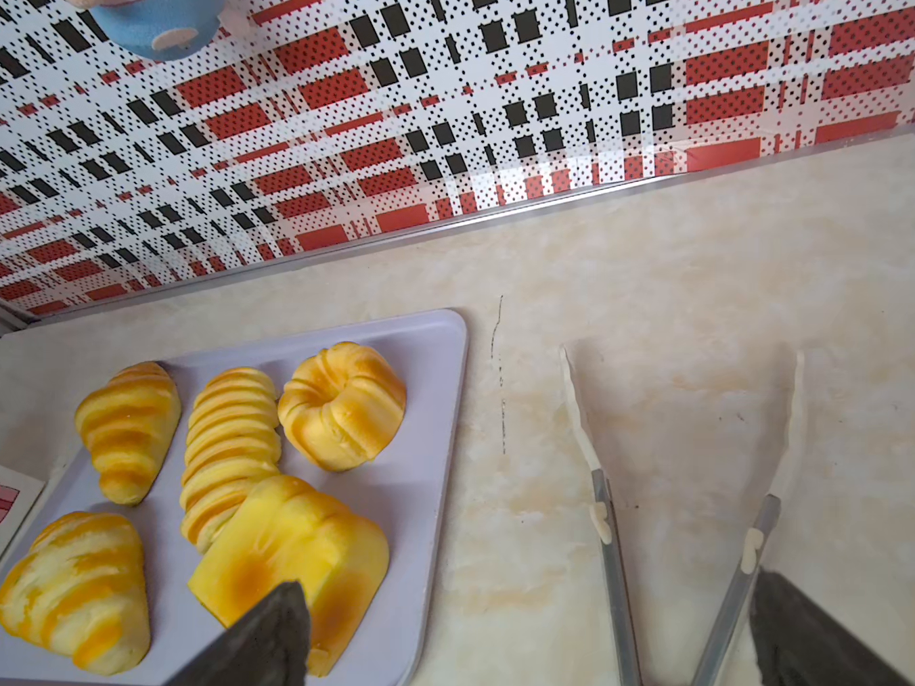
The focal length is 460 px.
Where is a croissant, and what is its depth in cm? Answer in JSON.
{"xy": [70, 597], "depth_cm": 29.9}
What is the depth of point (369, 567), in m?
0.271
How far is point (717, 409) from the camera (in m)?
0.293
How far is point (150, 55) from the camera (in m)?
0.324
